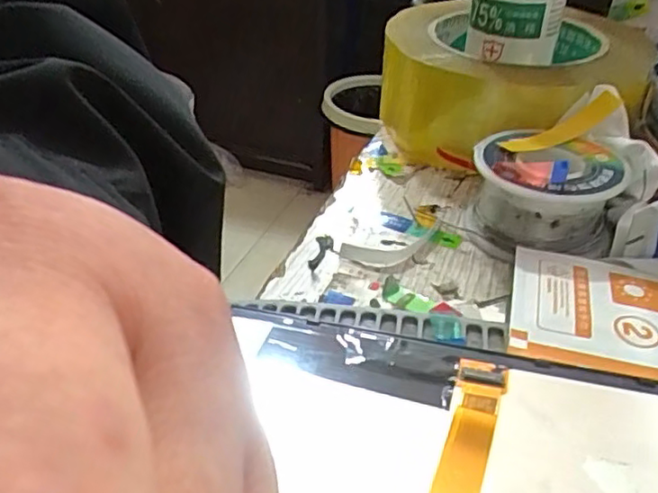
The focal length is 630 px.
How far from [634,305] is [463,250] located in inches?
2.46

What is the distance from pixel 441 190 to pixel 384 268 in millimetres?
64

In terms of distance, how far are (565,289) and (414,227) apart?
0.067 metres

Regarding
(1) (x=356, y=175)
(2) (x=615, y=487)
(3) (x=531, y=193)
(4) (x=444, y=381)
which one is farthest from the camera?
(1) (x=356, y=175)

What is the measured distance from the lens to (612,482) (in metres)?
0.141

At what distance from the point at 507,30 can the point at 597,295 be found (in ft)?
0.423

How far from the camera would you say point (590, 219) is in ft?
0.758

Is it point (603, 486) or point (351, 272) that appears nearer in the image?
point (603, 486)

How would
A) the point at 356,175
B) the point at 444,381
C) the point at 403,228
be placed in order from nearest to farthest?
the point at 444,381 < the point at 403,228 < the point at 356,175

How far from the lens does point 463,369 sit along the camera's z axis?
0.554ft

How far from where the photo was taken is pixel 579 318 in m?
0.199

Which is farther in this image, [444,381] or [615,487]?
[444,381]

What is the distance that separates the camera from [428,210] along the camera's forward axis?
265 mm

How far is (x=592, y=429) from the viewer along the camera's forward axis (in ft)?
0.501

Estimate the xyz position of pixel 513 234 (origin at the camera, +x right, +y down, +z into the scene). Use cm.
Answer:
(6.9, -0.5, 23.8)

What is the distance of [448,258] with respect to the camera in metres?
0.240

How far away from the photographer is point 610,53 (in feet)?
0.954

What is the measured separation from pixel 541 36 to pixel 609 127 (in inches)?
1.91

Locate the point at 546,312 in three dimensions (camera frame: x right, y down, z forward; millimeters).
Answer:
(68, 21, 199)

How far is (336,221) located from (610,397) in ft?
0.417

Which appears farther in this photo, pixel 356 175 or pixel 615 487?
pixel 356 175

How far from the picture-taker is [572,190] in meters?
0.225

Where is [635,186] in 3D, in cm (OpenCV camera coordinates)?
(11.6, -2.3, 24.3)
